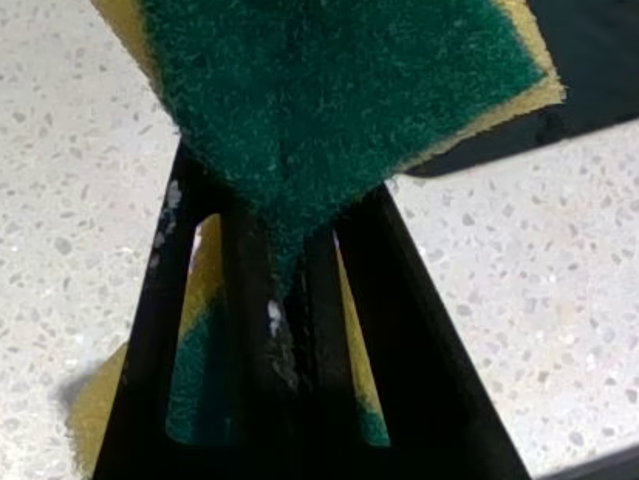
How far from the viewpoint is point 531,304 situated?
0.29 meters

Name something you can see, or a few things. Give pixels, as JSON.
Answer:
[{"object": "sponge", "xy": [308, 16]}]

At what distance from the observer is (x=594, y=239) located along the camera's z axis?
0.30m

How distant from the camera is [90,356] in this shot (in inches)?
10.80

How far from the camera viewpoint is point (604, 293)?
0.29m

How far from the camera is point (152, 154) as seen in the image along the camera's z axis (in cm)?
30.4
